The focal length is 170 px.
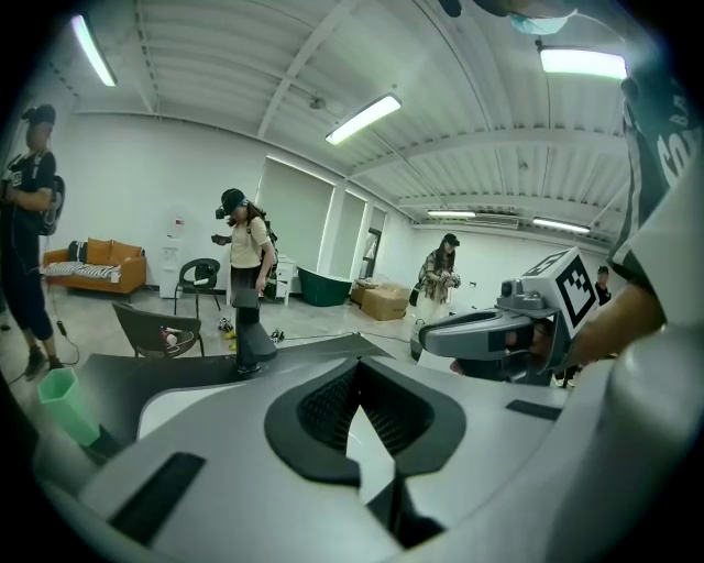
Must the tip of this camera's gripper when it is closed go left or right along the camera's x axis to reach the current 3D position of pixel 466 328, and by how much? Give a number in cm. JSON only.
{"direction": "right", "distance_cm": 9.8}

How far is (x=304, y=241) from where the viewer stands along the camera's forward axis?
336.6 cm

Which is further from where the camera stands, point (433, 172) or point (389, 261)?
point (389, 261)

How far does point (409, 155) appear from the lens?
2180mm

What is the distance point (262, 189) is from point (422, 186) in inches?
130.26

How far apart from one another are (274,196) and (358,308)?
9.192 ft

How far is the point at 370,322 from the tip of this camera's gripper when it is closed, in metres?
2.882

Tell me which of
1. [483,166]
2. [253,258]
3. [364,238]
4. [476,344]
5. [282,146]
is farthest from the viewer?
[364,238]

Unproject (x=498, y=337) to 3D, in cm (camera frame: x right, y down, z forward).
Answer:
(12.7, 5.3, 11.4)

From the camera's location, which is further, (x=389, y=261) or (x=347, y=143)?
(x=389, y=261)

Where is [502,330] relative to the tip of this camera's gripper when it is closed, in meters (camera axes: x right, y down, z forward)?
(0.121, -0.007, 0.004)

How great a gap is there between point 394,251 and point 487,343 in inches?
205.43

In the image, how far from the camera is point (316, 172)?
3.099 meters

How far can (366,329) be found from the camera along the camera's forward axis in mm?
2573

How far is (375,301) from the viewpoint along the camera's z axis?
10.354 ft

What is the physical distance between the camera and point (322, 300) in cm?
312.3

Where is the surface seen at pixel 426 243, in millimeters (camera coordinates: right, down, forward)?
(2389, -1124, 5219)

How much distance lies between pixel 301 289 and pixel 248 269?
1840 millimetres

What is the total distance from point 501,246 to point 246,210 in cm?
535.4

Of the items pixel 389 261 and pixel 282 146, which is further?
pixel 389 261

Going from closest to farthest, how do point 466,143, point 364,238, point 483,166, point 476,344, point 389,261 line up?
point 476,344
point 466,143
point 483,166
point 364,238
point 389,261

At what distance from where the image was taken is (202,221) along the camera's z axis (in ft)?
6.601

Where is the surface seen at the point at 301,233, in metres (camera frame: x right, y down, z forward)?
(-1.079, -0.904, 3.290)

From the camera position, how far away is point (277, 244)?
3007mm

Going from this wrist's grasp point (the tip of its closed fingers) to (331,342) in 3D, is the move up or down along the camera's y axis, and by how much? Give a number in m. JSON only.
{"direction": "down", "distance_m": 0.172}

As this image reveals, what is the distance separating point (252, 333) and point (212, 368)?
17.2 centimetres

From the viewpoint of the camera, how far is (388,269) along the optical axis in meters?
5.156
